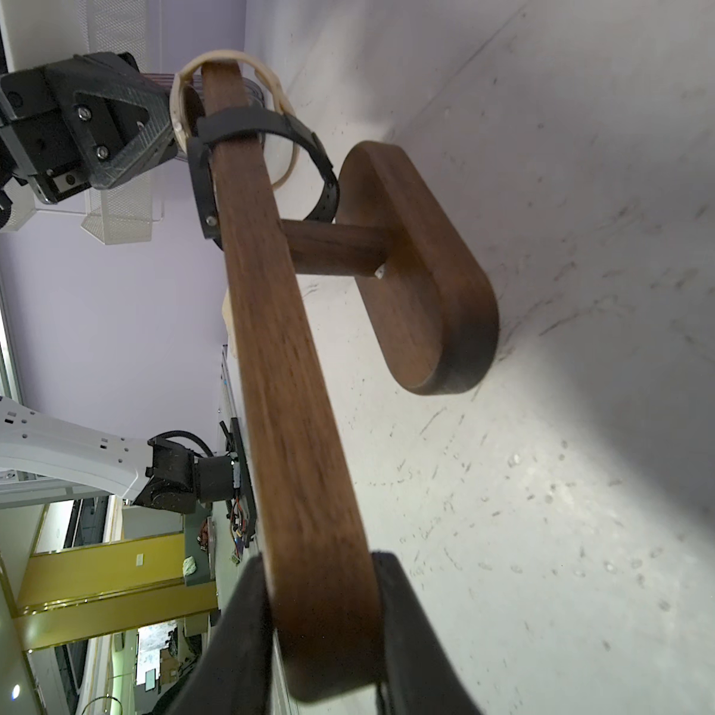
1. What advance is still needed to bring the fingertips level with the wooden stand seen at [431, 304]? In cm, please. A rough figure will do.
That'd be 7 centimetres.
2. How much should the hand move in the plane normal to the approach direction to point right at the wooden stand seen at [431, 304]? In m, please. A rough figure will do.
The gripper should go 0.04 metres right and 0.04 metres up.
